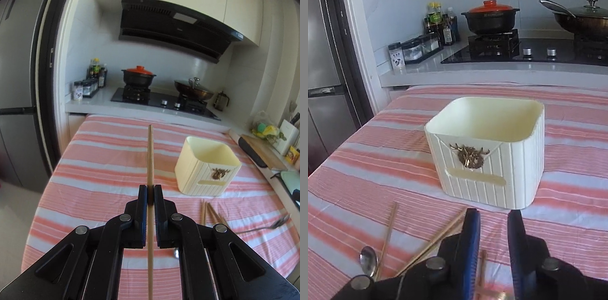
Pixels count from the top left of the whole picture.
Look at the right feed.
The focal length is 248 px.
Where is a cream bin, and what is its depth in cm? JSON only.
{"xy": [493, 154], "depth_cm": 31.8}
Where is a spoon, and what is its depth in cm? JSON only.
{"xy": [368, 260], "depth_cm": 29.2}
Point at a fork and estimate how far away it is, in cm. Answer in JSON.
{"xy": [501, 298], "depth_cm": 25.8}
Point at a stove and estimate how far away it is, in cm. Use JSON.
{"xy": [541, 55], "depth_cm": 84.4}
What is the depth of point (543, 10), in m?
1.095
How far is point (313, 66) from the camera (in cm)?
91.2
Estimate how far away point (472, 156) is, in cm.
33.2
